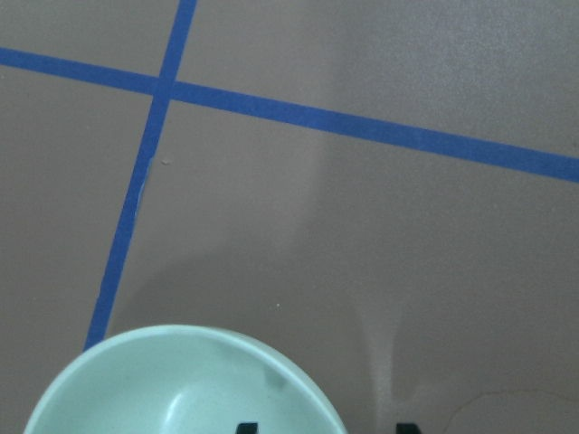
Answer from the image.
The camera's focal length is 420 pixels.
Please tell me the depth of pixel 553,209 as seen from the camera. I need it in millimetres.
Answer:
175 mm
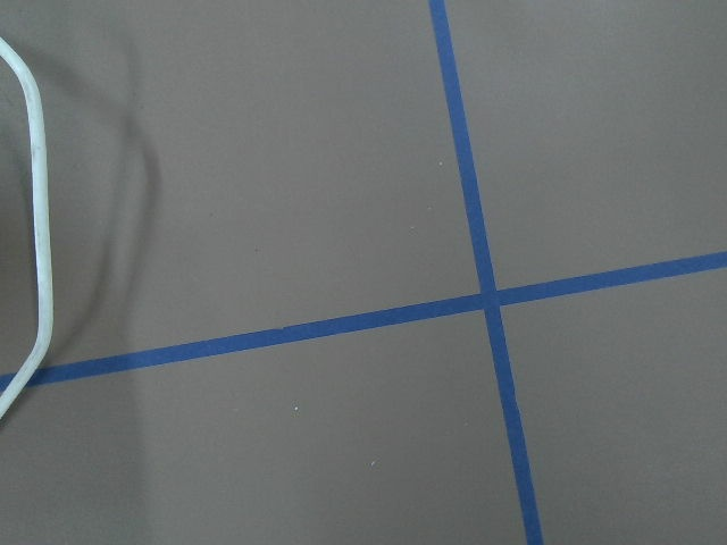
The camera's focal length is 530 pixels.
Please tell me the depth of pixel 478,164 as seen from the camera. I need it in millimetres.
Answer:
339 mm
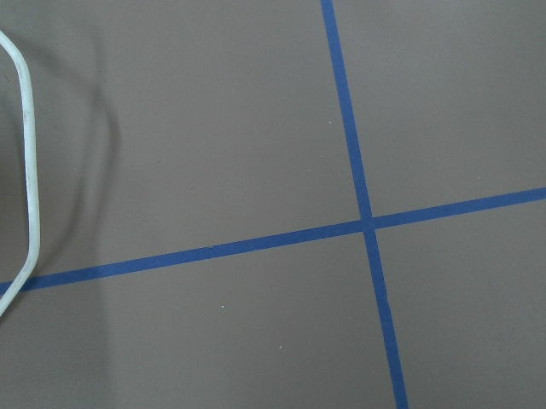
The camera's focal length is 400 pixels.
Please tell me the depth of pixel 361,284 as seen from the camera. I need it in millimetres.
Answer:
332 mm
